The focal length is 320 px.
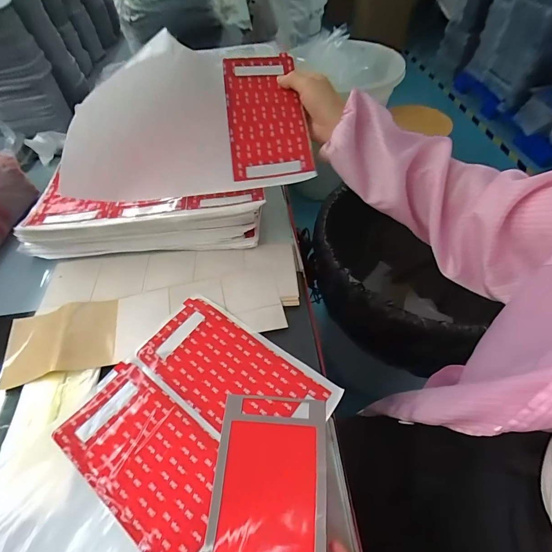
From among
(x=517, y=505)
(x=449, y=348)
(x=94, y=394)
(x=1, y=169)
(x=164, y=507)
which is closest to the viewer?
(x=164, y=507)

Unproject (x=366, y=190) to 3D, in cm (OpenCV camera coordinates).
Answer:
(11.2, -10.6, 41.4)

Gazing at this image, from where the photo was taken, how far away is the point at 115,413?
1.054 ft

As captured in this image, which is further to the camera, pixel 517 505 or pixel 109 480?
pixel 517 505

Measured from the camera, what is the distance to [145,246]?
0.446m

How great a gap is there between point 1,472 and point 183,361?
187 mm

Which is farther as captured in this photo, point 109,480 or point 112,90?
point 112,90

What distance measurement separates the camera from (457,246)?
0.398 meters

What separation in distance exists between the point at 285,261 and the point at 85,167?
31.8cm

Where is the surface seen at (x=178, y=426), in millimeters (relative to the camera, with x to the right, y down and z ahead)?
(-98, 151, 314)

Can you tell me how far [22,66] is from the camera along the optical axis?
0.609m

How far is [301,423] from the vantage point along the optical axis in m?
0.312

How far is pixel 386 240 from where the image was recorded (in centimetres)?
113.4

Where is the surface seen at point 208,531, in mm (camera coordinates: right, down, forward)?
(-57, 215, 262)

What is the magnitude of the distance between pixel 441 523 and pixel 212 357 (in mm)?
380

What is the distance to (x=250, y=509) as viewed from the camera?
0.268 m

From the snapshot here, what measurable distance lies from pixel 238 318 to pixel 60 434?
215mm

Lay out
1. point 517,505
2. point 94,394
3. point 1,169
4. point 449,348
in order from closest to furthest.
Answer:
point 94,394
point 517,505
point 1,169
point 449,348

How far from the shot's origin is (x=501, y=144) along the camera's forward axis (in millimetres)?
2260

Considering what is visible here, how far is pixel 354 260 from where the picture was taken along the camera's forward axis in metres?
1.189

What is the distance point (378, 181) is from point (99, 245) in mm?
381

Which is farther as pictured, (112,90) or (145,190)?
(145,190)

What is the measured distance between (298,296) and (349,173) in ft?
0.539
